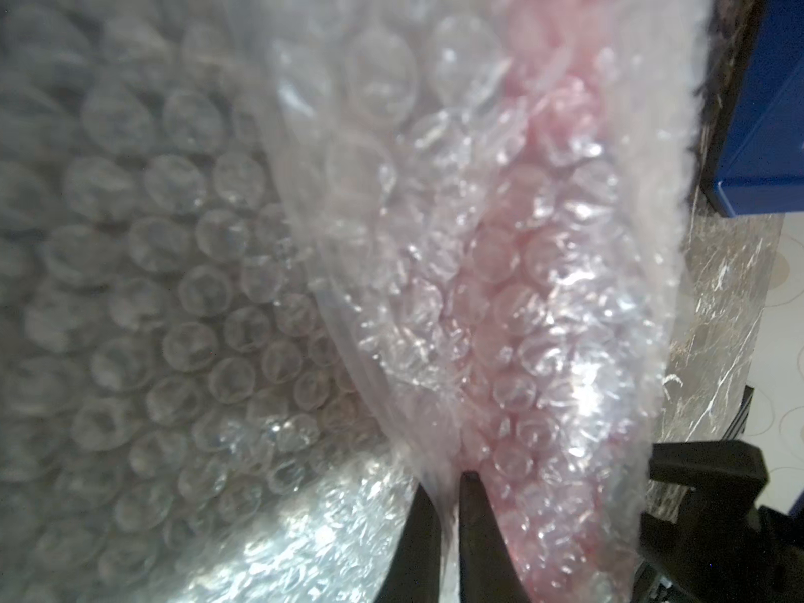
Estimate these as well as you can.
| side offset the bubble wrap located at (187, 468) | Left by 2.3 inches |
